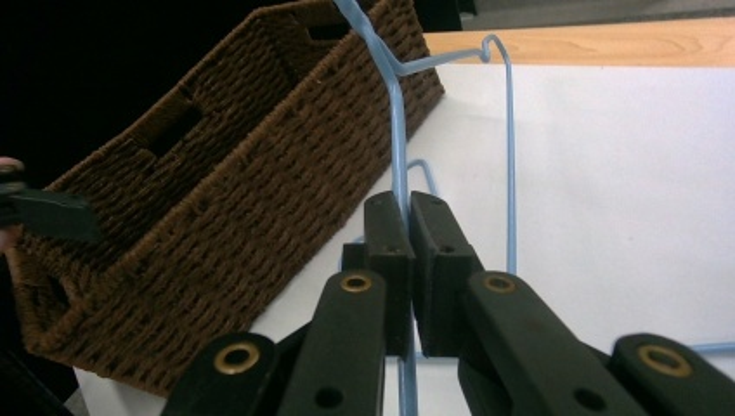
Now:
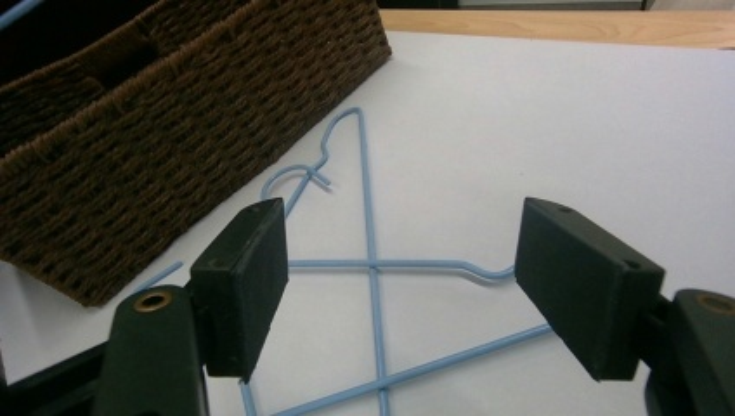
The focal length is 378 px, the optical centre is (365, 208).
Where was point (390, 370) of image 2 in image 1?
out of view
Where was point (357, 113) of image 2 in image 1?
[422, 165]
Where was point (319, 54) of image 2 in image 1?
[377, 110]
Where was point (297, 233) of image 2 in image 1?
hidden
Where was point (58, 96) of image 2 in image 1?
[115, 172]
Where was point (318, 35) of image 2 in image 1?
[374, 91]
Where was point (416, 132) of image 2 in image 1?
[493, 187]
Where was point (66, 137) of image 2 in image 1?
[151, 250]
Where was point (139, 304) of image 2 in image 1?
on the gripper
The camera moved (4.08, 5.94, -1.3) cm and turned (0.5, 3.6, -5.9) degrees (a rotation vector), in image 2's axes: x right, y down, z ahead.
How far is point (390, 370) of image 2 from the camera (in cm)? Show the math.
In image 1: out of view, so can't triangulate
Estimated depth ≈ 19.5 cm
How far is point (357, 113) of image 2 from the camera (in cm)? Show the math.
In image 1: (422, 165)
Lens distortion: small
With the camera's turn undone = (422, 165) rotated by (-0.5, -3.6, 5.9) degrees = (402, 173)
Parallax in y = 173 - 113 = 60 px
Pixels from centre = 173 - 208 = -35 px
Depth = (focal length × move down - pixels from centre × move ahead) / parallax = (378 × 5.94 - (-35) × (-1.3)) / 60 = (2245.32 - 45.5) / 60 = 2199.82 / 60 = 36.7 cm
